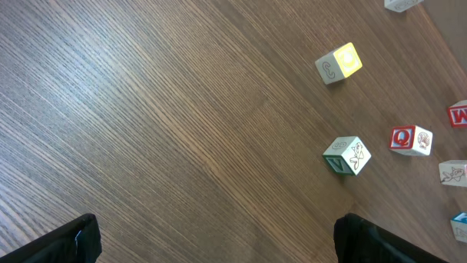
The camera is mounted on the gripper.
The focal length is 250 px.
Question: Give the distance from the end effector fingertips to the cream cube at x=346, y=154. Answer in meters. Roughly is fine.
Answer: 0.21 metres

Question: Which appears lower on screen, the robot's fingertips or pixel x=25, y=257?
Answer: pixel x=25, y=257

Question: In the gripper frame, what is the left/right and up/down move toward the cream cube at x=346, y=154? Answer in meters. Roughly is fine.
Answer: right by 0.13 metres; down by 0.06 metres

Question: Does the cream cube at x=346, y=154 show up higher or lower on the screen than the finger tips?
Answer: higher

